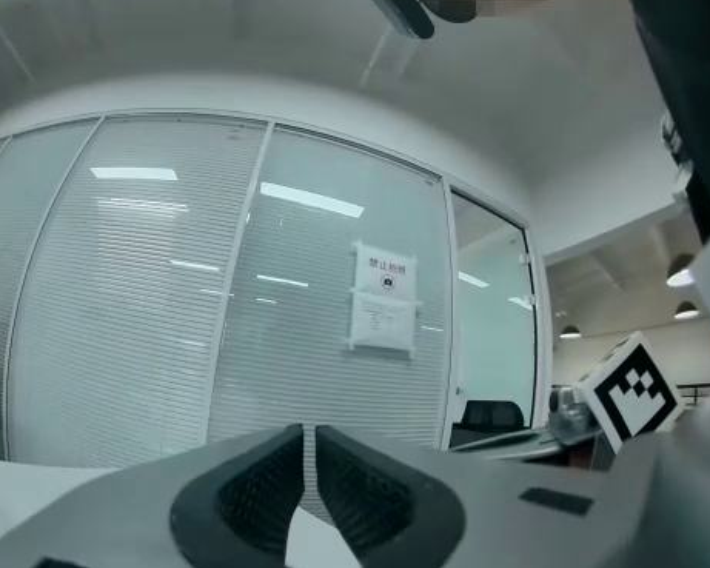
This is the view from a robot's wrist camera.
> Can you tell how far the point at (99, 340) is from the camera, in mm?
approx. 589 millimeters
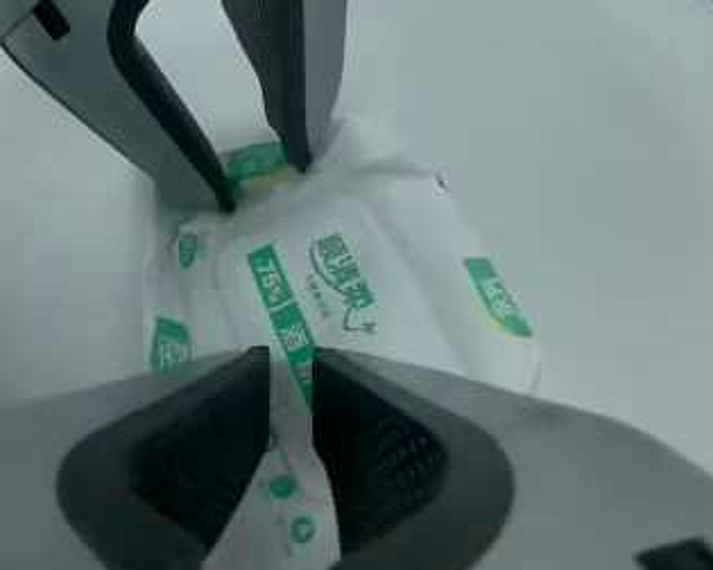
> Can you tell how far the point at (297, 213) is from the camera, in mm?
approx. 132 millimeters
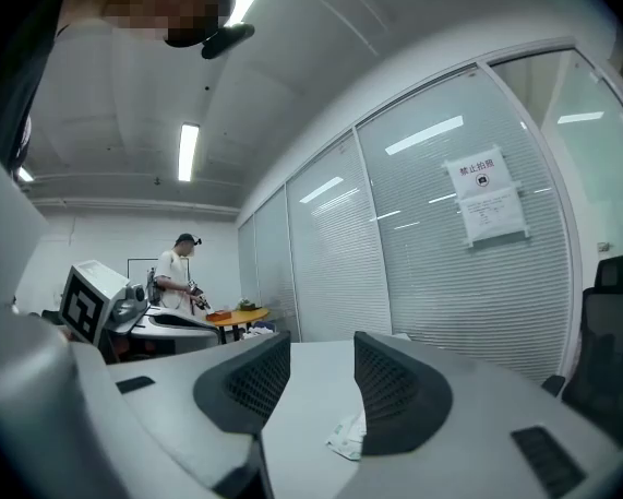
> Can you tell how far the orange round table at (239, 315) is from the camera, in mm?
approx. 2217 millimeters
